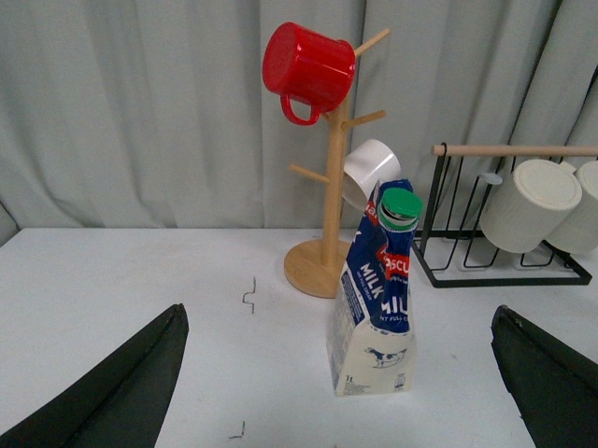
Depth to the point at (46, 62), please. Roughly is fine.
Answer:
About 0.44 m.
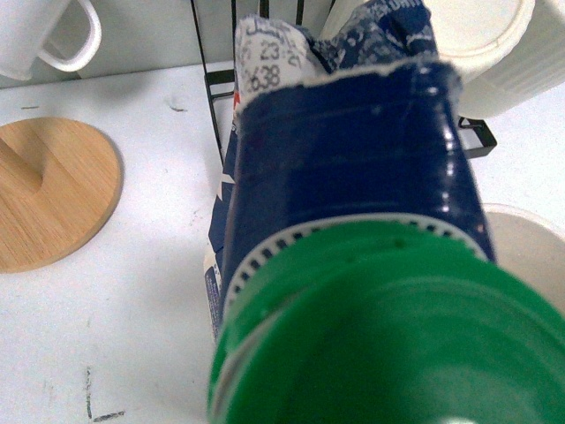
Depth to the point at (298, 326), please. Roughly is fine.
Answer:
About 0.06 m.
